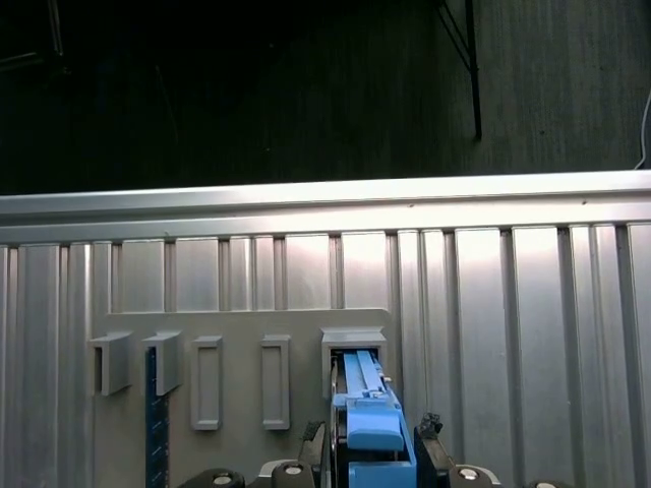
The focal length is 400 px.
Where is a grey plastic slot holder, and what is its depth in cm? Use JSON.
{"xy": [275, 345], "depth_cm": 26.3}
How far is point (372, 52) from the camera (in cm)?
111.7
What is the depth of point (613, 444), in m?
0.272
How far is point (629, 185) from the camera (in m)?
0.277
